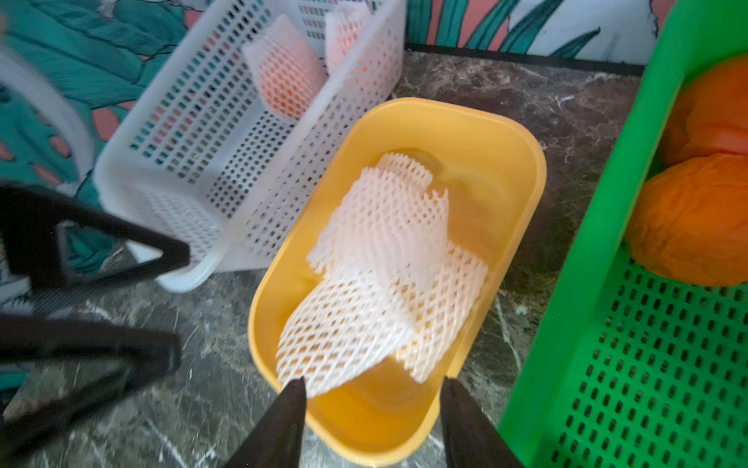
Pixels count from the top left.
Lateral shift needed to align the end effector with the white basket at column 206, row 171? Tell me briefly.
Around 232mm to the left.
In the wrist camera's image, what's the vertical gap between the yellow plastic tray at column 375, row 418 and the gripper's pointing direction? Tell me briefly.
Just 116mm down.
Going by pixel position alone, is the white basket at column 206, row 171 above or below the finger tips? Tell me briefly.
In the image, the white basket at column 206, row 171 is above the finger tips.
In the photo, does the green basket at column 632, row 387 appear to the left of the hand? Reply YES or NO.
NO.
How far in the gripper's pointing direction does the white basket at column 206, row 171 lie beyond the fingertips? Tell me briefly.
302mm in the pointing direction.
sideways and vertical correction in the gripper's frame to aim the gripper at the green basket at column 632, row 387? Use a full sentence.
It's 170mm to the right and 68mm down in the gripper's frame.
